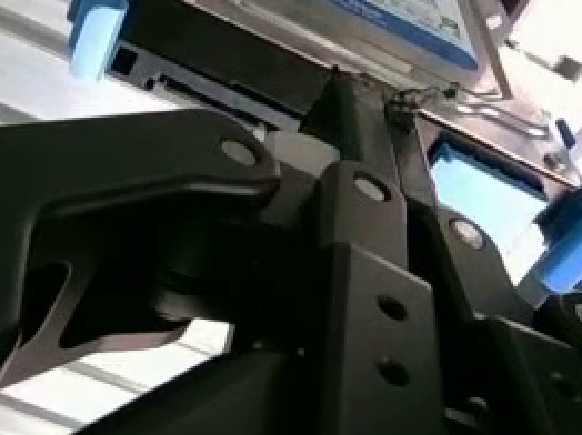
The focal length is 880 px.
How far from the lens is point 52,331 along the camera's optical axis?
0.098 m

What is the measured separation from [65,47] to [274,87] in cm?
18.8

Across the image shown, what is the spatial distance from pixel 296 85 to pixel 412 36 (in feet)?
0.135

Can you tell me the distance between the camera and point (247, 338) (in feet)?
0.359

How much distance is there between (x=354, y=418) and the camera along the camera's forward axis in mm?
75

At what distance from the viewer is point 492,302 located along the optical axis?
11.2cm

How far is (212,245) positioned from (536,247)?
0.115 metres

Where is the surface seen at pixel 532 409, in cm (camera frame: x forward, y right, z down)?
(8.8, 2.4, 1.9)

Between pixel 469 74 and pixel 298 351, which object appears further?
pixel 469 74

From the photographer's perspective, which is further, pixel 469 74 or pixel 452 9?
pixel 452 9

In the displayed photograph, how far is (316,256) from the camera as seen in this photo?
102 mm

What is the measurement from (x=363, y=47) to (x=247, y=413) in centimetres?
11.5

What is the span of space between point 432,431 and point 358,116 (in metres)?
0.073

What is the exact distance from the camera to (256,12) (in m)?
0.172

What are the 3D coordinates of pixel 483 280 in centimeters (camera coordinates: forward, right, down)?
(11.6, 2.5, 0.8)

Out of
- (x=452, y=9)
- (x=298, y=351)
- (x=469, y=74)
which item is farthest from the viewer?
(x=452, y=9)

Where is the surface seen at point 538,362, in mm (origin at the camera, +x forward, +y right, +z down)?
(95, 27, 16)

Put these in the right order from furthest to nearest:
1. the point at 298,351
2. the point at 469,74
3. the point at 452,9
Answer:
the point at 452,9, the point at 469,74, the point at 298,351

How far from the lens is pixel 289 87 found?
0.175 metres

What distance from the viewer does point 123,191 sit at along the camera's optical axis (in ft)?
0.316

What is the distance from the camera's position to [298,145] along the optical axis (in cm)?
13.2

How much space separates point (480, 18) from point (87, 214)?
17.2 cm
